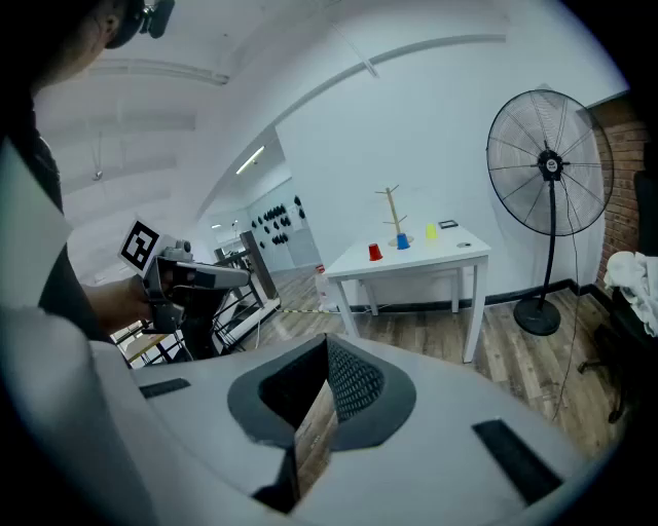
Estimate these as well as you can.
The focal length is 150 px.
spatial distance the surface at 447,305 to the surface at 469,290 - 0.23m
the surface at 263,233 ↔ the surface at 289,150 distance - 3.92m
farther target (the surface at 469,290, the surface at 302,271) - The surface at 302,271
